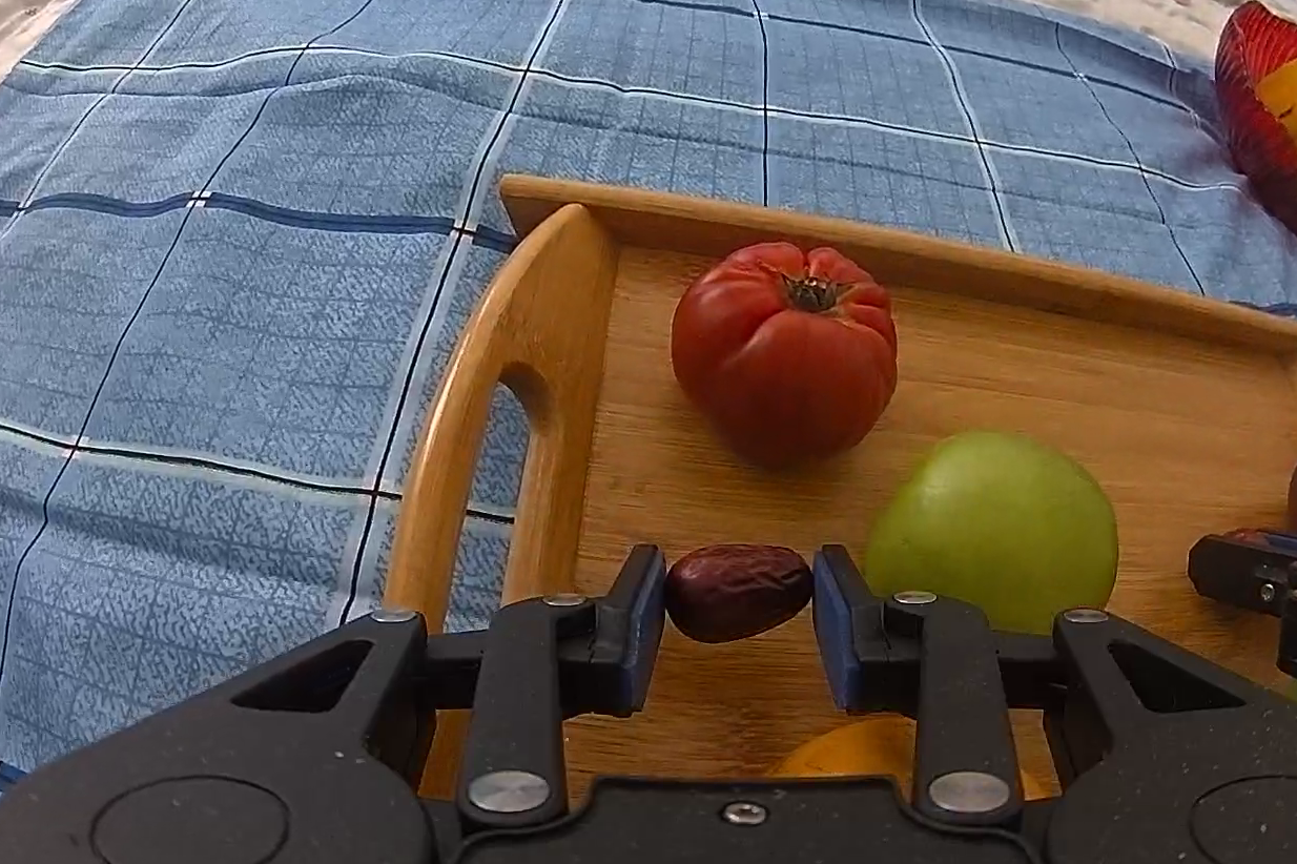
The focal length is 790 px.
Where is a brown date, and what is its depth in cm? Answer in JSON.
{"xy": [738, 593], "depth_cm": 14.1}
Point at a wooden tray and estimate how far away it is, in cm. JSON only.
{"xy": [496, 365], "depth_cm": 18.3}
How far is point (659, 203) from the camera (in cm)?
25.0
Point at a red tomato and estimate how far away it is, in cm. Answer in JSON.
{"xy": [784, 353], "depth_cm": 18.9}
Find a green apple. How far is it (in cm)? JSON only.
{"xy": [994, 527], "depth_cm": 15.2}
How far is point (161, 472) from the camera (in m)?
0.173
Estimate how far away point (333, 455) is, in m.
0.191
